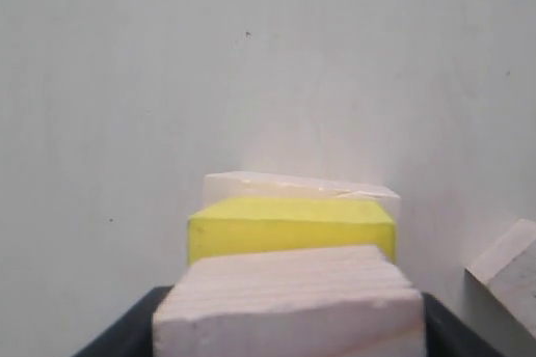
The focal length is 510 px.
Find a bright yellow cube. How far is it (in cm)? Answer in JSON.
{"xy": [235, 225], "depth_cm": 14.8}
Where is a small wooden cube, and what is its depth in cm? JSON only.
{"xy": [530, 269], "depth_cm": 23.7}
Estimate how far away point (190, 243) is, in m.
0.149
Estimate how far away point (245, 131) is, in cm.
28.6
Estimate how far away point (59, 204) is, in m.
0.299
